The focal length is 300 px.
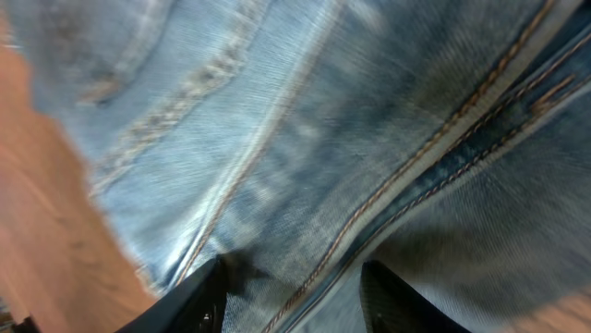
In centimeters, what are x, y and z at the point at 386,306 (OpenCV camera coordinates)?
(2.3, 3.4, 7.2)

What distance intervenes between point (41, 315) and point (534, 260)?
48.8 cm

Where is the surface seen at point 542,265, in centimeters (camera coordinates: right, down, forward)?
(7.6, 3.1, 9.1)

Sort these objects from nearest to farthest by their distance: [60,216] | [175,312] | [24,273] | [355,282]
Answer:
[175,312], [355,282], [60,216], [24,273]

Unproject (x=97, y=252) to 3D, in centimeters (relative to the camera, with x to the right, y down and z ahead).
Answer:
(-17.1, 7.7, 26.0)

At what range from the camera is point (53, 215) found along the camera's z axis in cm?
30.0

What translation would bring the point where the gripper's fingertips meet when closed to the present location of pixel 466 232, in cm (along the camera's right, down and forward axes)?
(5.5, -1.4, -0.1)

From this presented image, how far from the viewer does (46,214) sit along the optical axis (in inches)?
12.21

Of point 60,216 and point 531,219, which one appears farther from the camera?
point 60,216

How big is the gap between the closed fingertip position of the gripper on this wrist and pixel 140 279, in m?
0.185

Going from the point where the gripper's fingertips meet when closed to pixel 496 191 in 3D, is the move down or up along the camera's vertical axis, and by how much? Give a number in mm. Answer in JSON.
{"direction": "up", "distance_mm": 27}

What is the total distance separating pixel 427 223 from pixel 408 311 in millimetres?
42

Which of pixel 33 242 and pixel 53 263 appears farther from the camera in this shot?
pixel 33 242

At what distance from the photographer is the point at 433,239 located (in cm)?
9.7

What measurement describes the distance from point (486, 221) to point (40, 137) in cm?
37.1

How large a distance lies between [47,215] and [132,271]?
0.153 meters

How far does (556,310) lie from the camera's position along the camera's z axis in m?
0.094

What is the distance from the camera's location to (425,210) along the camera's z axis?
97mm

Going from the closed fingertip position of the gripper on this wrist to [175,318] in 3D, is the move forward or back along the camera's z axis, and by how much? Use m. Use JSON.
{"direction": "back", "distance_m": 0.036}

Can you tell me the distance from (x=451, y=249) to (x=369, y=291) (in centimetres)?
3.2

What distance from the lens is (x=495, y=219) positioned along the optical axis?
0.090m

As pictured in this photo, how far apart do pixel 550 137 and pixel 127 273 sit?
27.2cm

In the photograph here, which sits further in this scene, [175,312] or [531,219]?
[531,219]

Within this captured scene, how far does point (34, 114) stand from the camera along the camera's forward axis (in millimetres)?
292

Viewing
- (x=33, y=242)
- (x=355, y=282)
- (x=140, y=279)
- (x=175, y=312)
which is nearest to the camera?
(x=175, y=312)

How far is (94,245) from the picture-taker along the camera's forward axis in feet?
0.857

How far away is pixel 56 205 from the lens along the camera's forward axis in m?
0.293
